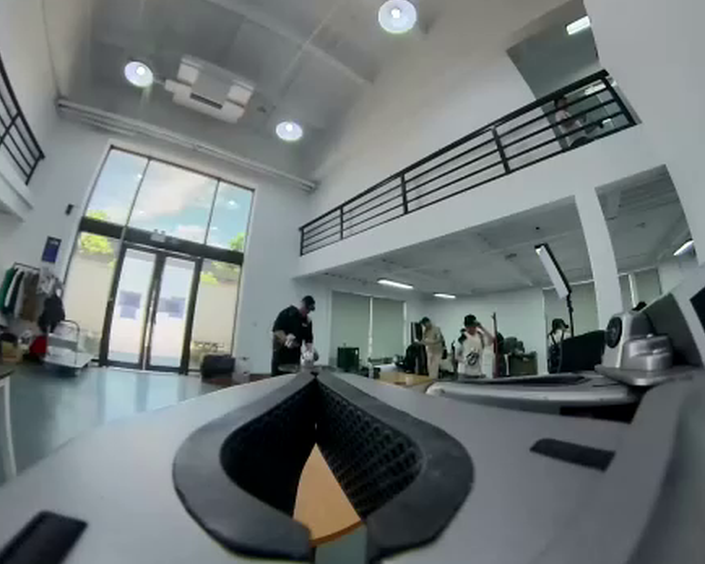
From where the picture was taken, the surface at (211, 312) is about 14.1 feet away.
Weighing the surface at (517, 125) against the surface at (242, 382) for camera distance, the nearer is the surface at (517, 125).
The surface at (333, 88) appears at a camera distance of 13.0 feet.
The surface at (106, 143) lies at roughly 9.1 feet from the camera.
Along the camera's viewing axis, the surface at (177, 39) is 7.5 feet out.
